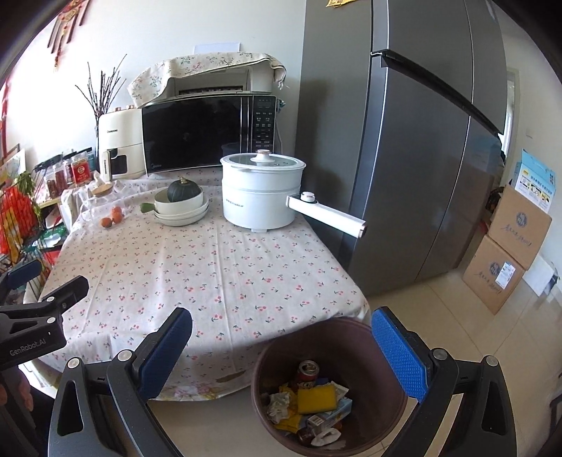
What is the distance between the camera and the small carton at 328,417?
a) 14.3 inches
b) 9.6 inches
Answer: a) 14.3 inches
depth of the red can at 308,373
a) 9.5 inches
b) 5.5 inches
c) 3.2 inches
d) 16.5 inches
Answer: d) 16.5 inches
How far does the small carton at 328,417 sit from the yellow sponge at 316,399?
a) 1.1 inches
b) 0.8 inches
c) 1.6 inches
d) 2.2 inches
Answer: d) 2.2 inches
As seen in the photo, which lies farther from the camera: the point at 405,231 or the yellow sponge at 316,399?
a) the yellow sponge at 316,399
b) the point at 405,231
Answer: b) the point at 405,231
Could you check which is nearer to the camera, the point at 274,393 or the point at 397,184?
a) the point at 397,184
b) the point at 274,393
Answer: b) the point at 274,393
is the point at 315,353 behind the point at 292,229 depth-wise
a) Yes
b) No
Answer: b) No
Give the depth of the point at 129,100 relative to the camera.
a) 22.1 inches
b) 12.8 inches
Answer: a) 22.1 inches
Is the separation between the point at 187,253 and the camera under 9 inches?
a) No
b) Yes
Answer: a) No
